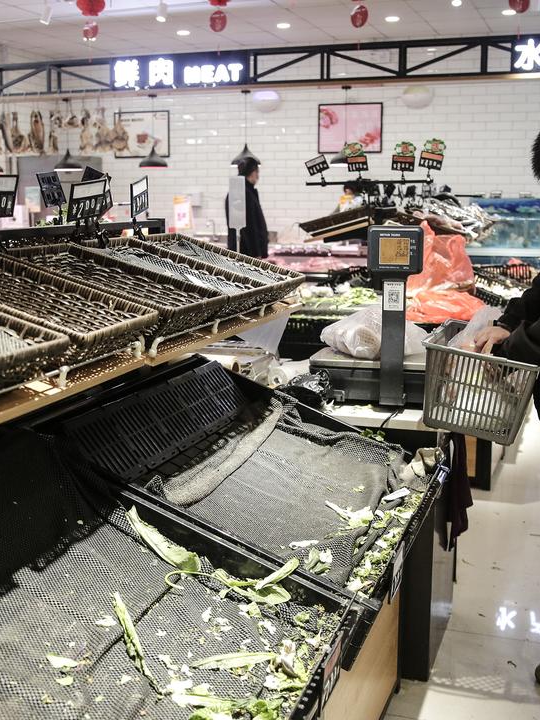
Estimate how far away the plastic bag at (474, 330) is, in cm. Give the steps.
Endpoints: (496, 306), (457, 348)
Physical span ≈ 20.5 cm
Span in the image = √((496 - 457)² + (348 - 306)²) = 57 px
Focal length ≈ 900 px
Distance from the camera = focal length · physical span / span in the image = 900 · 20.5 / 57 = 323.7 cm
